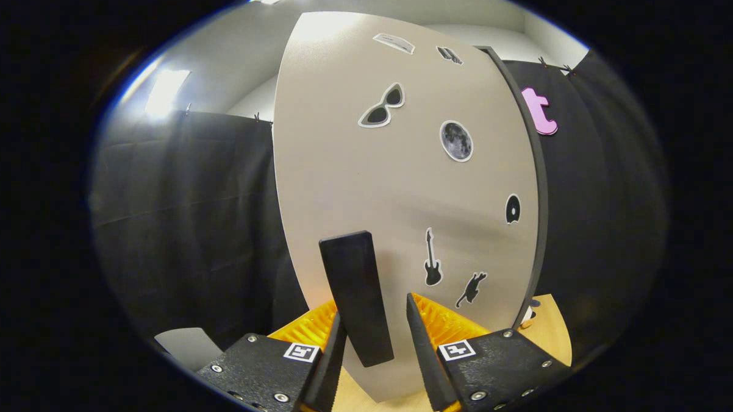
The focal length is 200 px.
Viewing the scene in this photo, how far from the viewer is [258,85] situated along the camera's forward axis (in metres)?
1.627

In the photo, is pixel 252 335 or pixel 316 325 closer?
pixel 252 335

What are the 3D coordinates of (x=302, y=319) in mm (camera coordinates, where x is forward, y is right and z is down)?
(99, -41, 79)

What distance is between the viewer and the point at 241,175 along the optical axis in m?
0.967

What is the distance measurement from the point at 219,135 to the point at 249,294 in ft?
3.374

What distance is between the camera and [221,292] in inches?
28.69

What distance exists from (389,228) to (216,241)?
1023 mm

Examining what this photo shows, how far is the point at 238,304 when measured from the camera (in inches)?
31.08

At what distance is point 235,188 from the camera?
3.045 feet

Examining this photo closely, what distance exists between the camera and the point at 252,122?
3.429 ft

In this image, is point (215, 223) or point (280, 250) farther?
point (280, 250)

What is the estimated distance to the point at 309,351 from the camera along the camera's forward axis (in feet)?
0.202

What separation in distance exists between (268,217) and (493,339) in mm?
1214

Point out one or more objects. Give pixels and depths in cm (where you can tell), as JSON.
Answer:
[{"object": "black bar handle", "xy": [355, 291]}, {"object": "shoe cabinet door", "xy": [372, 169], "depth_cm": 13.7}]

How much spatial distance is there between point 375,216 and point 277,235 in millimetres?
1129

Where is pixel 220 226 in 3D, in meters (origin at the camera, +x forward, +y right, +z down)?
(0.819, -0.751, 0.109)

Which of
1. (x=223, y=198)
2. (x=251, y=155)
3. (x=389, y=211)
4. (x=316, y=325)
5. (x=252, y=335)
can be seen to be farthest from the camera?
(x=251, y=155)

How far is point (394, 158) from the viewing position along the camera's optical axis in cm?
14.1
